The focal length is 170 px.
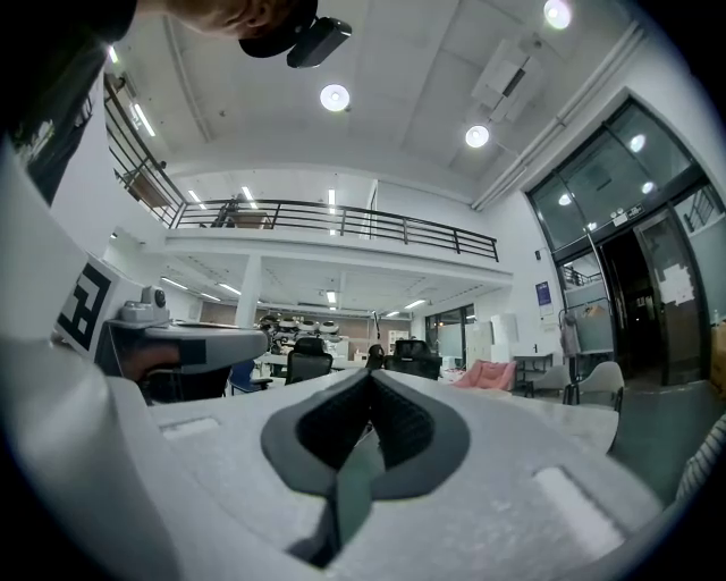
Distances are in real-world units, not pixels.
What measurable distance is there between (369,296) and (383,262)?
291.3 centimetres

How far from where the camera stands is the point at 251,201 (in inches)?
130.95

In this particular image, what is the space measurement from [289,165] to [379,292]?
450.0 centimetres

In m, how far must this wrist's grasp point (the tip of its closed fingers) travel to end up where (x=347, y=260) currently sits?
3.016

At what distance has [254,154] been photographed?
3546 mm

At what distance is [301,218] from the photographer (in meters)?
3.366

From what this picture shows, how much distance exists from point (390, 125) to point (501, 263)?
4.735 m

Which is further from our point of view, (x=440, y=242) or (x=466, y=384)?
(x=440, y=242)

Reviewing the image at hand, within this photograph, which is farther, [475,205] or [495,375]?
[475,205]

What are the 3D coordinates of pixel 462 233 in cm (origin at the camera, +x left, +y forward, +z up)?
(-254.5, 411.2, 137.4)

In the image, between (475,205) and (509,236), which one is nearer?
(509,236)

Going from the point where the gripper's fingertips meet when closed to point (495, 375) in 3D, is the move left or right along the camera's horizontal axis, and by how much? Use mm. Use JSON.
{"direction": "right", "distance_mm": 1706}

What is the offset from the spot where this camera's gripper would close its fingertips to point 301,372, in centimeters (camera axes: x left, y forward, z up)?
(69.6, 157.7, -89.8)

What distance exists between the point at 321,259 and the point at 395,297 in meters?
3.656

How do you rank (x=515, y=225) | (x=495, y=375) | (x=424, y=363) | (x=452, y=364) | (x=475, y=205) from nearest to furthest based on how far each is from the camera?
(x=424, y=363), (x=495, y=375), (x=515, y=225), (x=475, y=205), (x=452, y=364)

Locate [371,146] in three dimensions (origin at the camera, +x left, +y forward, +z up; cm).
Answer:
(-15.7, 417.0, 397.2)

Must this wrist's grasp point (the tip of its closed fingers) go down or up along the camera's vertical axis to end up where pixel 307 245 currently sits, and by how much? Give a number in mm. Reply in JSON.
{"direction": "up", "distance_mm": 773}

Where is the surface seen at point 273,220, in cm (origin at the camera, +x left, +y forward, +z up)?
(196.2, 329.1, 137.4)

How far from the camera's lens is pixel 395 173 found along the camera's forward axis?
4149 millimetres

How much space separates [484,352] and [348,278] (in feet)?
13.501

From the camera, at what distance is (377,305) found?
7.130 m

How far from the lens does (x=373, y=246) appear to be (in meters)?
3.136

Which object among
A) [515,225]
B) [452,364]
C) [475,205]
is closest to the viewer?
[515,225]

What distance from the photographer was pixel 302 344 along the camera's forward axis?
1.794m

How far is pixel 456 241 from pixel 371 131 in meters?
3.865

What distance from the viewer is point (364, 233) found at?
11.504 ft

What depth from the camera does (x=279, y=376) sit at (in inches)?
139.14
